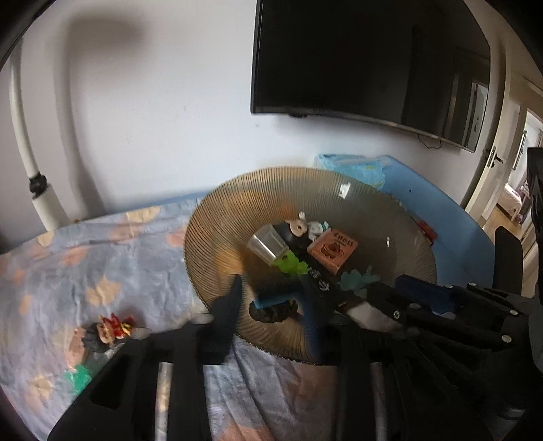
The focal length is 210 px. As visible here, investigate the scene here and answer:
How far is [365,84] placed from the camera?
0.734 feet

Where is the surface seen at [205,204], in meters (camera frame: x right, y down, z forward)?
(-0.070, -0.024, 0.221)

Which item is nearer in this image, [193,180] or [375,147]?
[193,180]

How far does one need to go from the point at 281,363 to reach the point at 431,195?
1.273 feet

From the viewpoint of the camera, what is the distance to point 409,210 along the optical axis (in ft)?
1.19

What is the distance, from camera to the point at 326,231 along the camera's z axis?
0.883 feet

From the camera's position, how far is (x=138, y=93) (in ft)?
0.70

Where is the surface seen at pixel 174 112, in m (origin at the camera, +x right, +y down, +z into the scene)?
(-0.142, -0.171, 0.257)

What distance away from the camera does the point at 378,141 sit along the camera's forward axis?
42.6cm

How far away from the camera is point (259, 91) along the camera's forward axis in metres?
0.20

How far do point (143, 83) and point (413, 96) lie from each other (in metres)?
0.46

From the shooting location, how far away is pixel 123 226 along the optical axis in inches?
10.17

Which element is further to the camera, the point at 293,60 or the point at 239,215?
the point at 239,215

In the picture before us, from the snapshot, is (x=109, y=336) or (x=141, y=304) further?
(x=141, y=304)

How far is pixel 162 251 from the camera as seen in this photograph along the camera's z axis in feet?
0.82

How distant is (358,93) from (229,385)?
378 mm

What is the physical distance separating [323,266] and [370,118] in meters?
0.24

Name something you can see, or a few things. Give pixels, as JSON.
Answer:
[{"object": "dark figurine", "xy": [273, 310]}]
